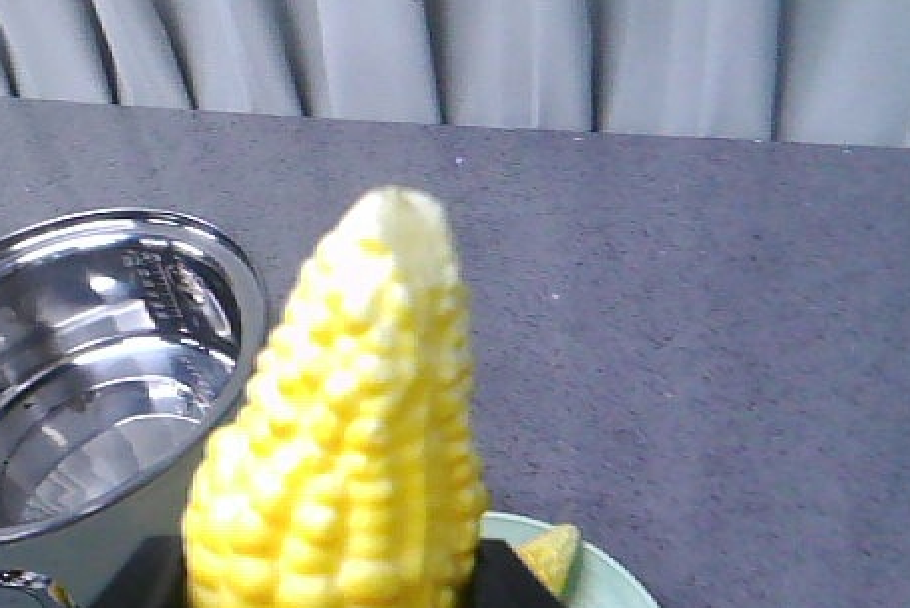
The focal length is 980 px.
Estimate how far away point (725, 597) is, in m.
0.465
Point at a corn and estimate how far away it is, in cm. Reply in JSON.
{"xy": [331, 523], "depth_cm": 9.8}
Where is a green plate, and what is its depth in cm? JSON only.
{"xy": [610, 603], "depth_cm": 47.7}
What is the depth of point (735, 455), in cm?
51.9
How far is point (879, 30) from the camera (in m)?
0.622
